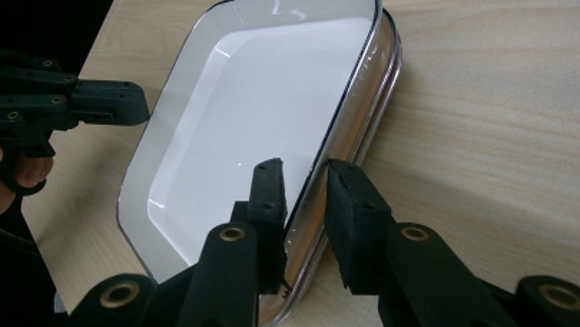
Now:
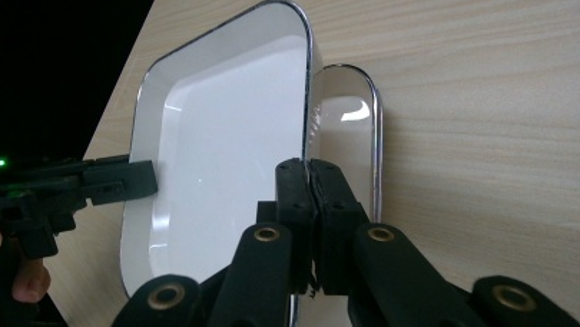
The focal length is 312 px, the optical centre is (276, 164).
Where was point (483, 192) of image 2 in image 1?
[476, 190]
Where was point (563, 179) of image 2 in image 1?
[574, 188]
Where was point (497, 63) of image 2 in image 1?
[526, 33]
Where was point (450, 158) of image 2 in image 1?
[446, 144]
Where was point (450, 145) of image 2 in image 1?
[449, 129]
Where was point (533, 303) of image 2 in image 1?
on the gripper
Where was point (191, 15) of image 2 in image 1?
out of view
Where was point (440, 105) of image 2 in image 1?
[446, 79]
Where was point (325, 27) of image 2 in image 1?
out of view
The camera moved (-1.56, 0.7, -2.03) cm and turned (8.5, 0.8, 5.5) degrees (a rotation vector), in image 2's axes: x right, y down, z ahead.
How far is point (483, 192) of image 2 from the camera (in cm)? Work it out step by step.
Same point in image 1: (476, 190)
Lens distortion: small
Without the rotation = (476, 190) rotated by (-8.5, -0.8, -5.5) degrees = (477, 217)
Parallax in y = 217 − 192 = 25 px
Pixels from centre = 217 − 164 = 53 px
Depth = (focal length × move down − pixels from centre × move ahead) ÷ parallax = (312 × 0.7 − 53 × (-2.03)) ÷ 25 = (218.4 − (-107.59)) ÷ 25 = 325.99 ÷ 25 = 13.0 cm
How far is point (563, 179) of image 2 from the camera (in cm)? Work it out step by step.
Same point in image 1: (574, 188)
Lens distortion: small
Without the rotation = (574, 188) rotated by (-8.5, -0.8, -5.5) degrees = (573, 206)
Parallax in y = 206 − 179 = 27 px
Pixels from centre = 206 − 164 = 42 px
Depth = (focal length × move down − pixels from centre × move ahead) ÷ parallax = (312 × 0.7 − 42 × (-2.03)) ÷ 27 = (218.4 − (-85.26)) ÷ 27 = 303.66 ÷ 27 = 11.2 cm
